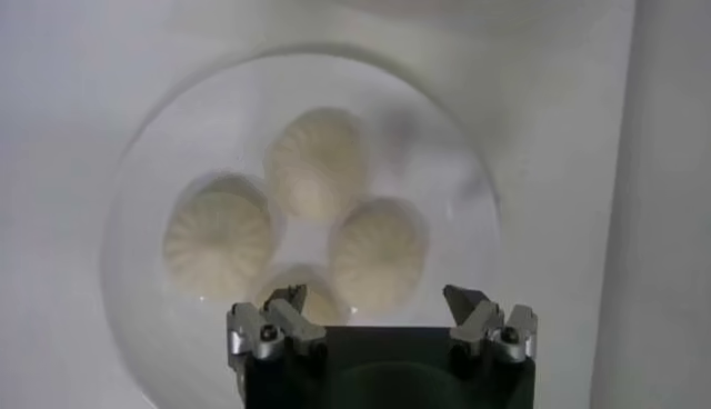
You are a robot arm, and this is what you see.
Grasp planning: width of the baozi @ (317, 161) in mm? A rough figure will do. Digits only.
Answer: 84
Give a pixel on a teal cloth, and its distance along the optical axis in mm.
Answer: No teal cloth visible
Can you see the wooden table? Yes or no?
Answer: No
